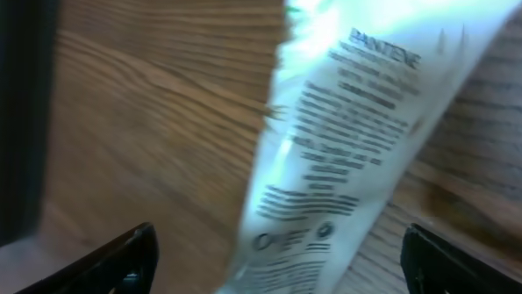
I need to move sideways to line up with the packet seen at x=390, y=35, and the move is 3.3 centimetres to the right.
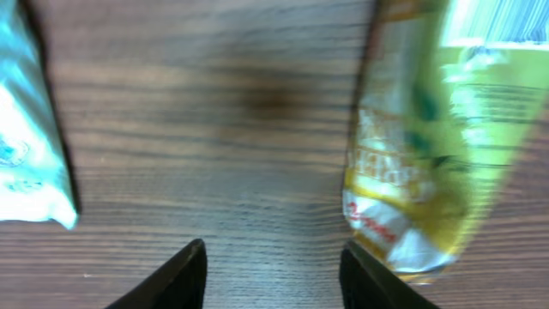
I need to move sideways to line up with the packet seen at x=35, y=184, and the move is 10.6 centimetres to the left.
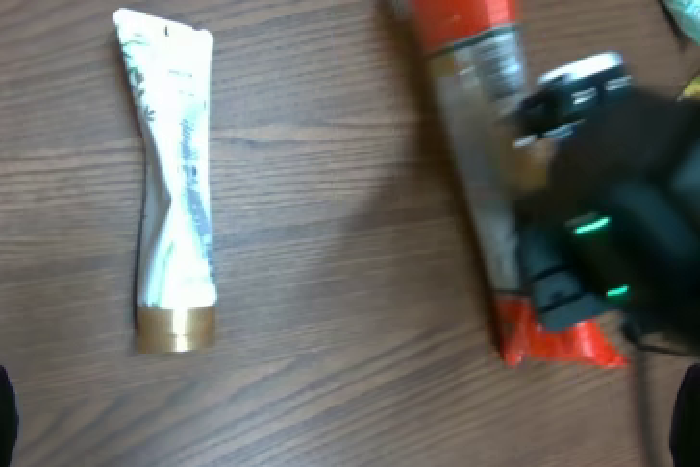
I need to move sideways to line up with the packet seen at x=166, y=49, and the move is 10.7 centimetres to the left.
